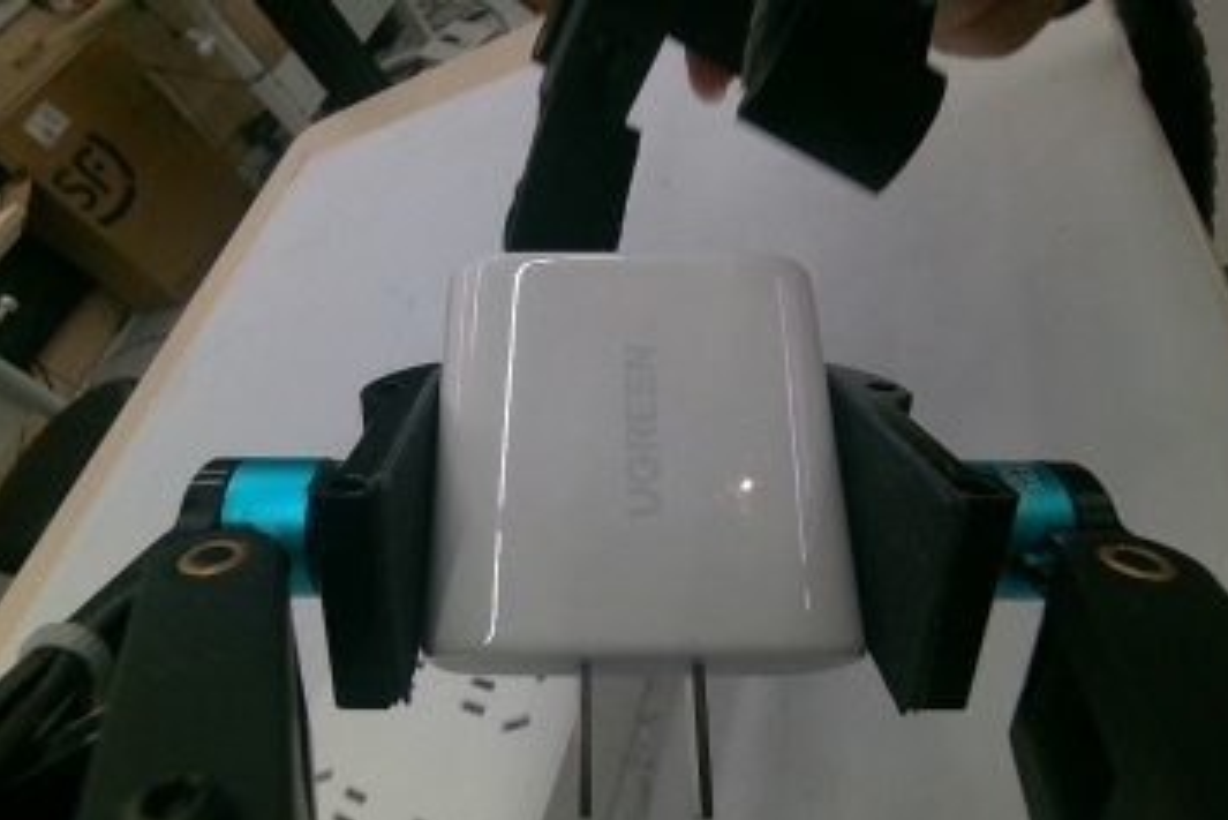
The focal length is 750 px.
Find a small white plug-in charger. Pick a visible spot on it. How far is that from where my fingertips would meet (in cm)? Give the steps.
Where the fingertips would meet: at (624, 465), depth ≈ 11.4 cm
Small white plug-in charger: at (645, 544), depth ≈ 7.6 cm
Ahead = object depth − fingertip depth = 7.6 − 11.4 = -3.8 cm
Right of the fingertips ≈ -0.1 cm
Down from the fingertips ≈ 0.6 cm
Distance = √(ahead² + right² + down²) = √((-3.8)² + (-0.1)² + 0.6²) = 3.8 cm
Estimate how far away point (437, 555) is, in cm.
7.8
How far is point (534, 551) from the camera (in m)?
0.076
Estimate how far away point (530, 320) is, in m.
0.088
